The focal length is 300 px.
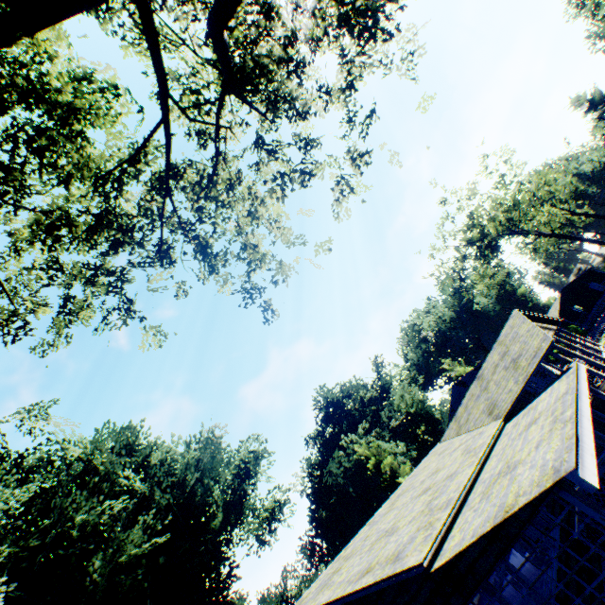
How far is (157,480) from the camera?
30812 millimetres

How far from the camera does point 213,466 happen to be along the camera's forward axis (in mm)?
35844

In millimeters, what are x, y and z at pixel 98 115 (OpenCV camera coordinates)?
(-5814, -5328, 8633)

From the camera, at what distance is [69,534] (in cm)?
2353

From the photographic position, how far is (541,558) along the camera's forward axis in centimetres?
939

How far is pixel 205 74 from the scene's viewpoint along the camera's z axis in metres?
11.3

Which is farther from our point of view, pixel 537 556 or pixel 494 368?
pixel 494 368

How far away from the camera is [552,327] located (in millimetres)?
20281

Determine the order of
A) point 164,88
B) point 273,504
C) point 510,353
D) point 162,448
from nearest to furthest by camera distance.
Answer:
point 164,88, point 510,353, point 162,448, point 273,504

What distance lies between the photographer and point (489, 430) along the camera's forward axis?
45.3 ft

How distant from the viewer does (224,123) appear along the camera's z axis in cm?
1496

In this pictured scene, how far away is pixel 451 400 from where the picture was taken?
124ft

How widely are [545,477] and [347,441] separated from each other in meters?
47.9

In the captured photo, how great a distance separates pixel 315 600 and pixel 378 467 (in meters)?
31.1

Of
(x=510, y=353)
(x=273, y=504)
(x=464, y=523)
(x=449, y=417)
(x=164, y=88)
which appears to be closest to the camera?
(x=164, y=88)

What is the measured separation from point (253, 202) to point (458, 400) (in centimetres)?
3660

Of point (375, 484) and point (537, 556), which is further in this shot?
point (375, 484)

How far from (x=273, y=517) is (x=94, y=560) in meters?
16.8

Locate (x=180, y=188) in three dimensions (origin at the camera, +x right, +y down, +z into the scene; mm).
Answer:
(-4395, -4089, 10859)

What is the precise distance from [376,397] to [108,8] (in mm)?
58577

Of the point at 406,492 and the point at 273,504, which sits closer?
the point at 406,492

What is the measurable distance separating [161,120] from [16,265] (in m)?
7.76

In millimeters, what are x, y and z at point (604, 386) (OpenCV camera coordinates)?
(18440, 5108, 18469)
